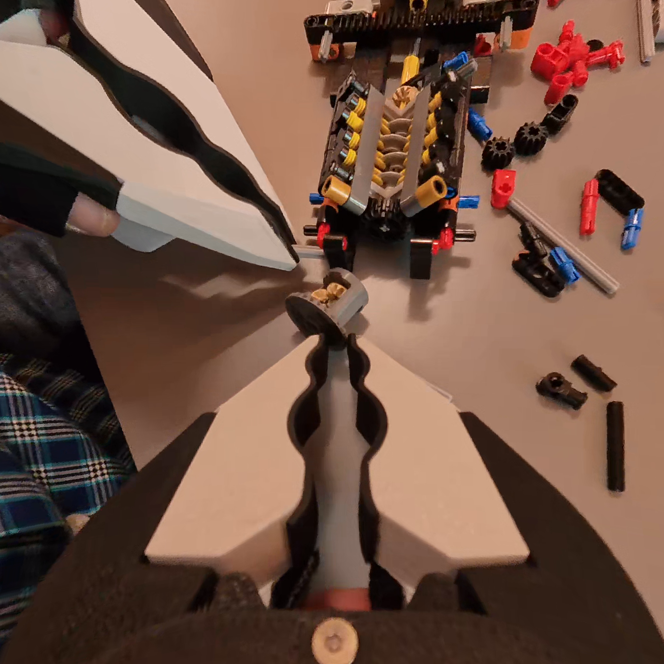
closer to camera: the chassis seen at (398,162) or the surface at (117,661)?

surface at (117,661)

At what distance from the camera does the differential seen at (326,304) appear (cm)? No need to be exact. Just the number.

15

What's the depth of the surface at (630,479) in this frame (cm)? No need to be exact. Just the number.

13

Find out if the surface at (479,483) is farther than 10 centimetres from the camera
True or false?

false

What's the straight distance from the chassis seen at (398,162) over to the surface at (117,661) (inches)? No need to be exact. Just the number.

6

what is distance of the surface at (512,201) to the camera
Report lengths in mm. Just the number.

169

